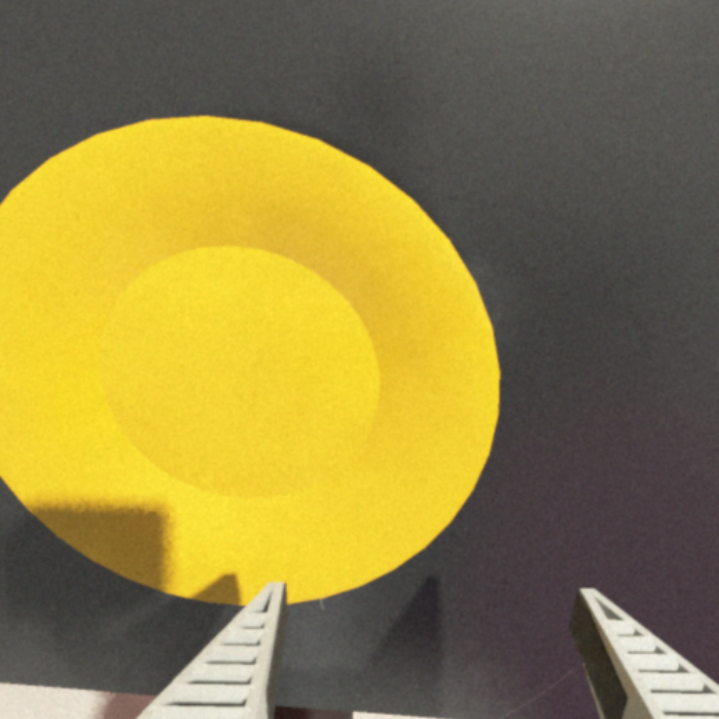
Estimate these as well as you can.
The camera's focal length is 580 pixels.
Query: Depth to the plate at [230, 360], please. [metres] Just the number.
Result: 0.180
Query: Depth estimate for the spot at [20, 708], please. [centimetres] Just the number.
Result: 59.3
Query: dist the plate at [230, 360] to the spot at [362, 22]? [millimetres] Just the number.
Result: 101
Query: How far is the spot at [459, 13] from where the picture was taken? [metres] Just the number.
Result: 0.144
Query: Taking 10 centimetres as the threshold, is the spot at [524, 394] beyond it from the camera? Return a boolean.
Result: True
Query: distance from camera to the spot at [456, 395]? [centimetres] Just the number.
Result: 17.1
